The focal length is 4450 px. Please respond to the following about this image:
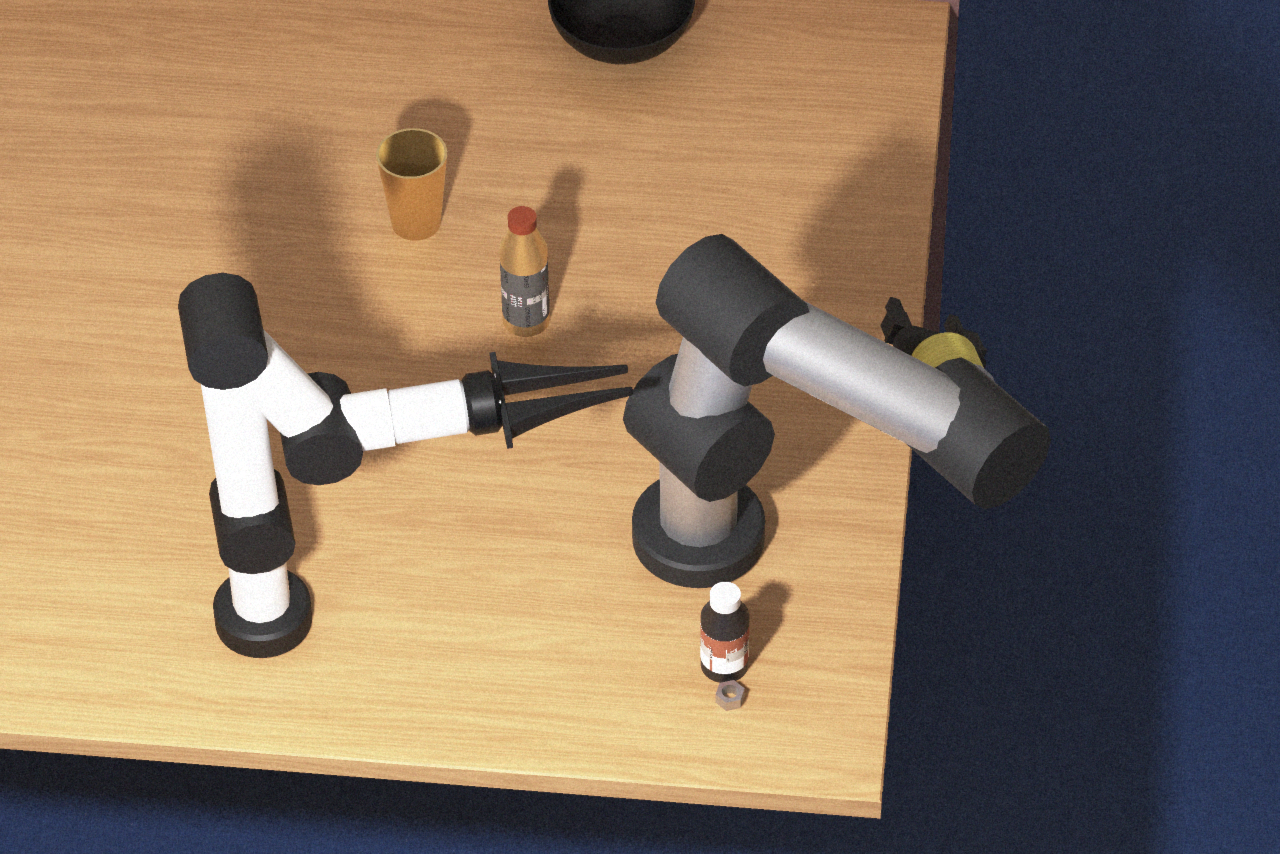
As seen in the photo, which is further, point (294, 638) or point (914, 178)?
point (914, 178)

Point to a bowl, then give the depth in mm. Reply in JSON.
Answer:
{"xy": [621, 27], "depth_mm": 5030}

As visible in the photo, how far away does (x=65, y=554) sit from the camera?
453.0 cm

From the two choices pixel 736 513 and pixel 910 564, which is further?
pixel 910 564

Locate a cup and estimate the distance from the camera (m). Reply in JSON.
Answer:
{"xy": [413, 181], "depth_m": 4.734}

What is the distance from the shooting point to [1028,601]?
529.8cm

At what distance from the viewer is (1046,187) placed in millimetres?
5754

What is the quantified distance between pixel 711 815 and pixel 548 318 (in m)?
0.692

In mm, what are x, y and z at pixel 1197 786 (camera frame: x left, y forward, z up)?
(-641, 5115, -413)

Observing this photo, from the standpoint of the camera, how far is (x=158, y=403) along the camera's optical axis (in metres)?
4.665

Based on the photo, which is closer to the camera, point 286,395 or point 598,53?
point 286,395

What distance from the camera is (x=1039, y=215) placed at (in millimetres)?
5720

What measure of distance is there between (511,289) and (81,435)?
18.66 inches

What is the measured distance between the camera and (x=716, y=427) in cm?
433.9

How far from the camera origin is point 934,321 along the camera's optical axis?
17.909 ft

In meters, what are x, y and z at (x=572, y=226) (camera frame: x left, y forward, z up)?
(0.073, 4.830, 0.218)

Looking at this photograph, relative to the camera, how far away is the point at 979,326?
18.350ft

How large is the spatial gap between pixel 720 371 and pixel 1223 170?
5.350ft

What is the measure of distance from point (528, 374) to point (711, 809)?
0.956 metres
